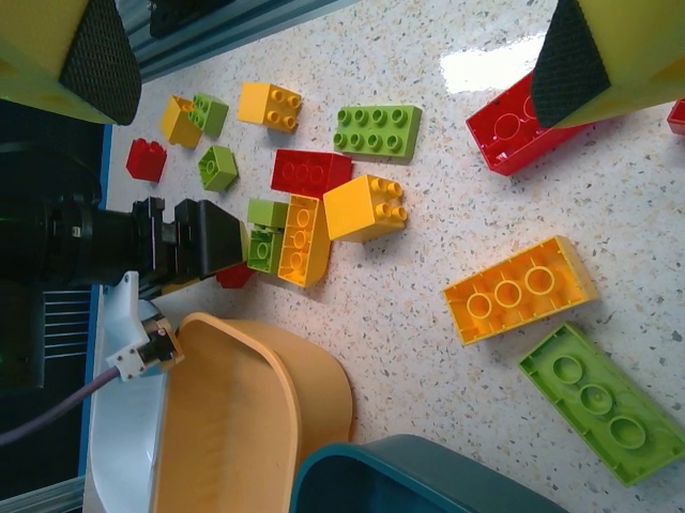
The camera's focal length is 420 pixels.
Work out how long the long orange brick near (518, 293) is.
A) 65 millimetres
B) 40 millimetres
A) 65 millimetres
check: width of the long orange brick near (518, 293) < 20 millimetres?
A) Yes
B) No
B) No
